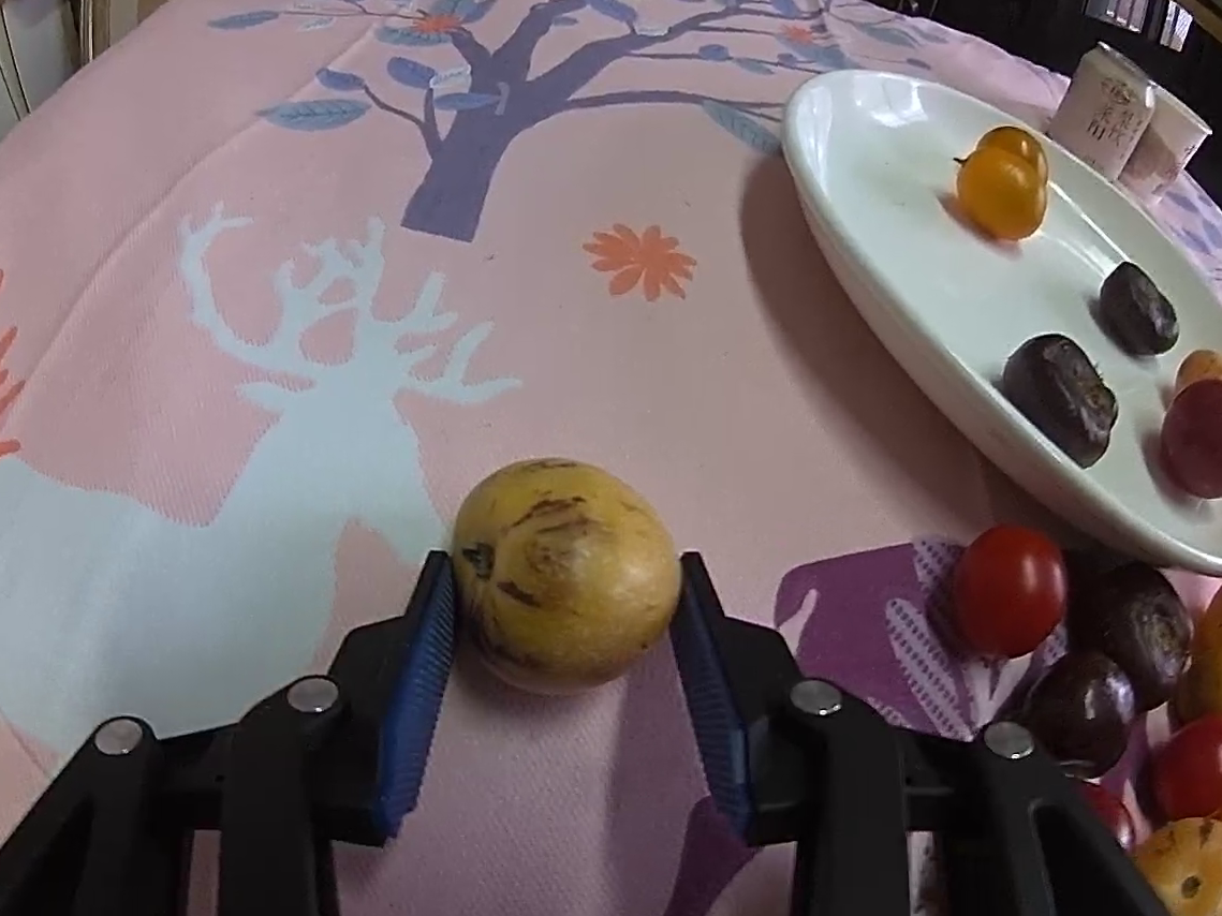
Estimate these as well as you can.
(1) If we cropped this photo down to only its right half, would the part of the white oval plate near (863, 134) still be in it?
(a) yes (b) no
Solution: a
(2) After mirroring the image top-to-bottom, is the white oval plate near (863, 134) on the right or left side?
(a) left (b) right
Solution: b
